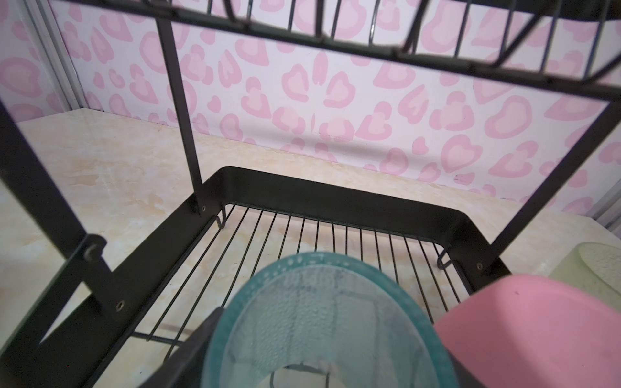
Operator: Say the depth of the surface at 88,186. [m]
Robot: 0.301m.
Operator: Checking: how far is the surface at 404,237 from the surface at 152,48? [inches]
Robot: 23.5in.
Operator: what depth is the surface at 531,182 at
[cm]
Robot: 44.0cm.
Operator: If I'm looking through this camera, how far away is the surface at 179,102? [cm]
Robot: 15.6cm.
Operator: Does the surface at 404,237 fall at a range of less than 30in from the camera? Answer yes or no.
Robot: Yes.
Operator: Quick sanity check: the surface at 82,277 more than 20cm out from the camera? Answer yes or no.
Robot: No.
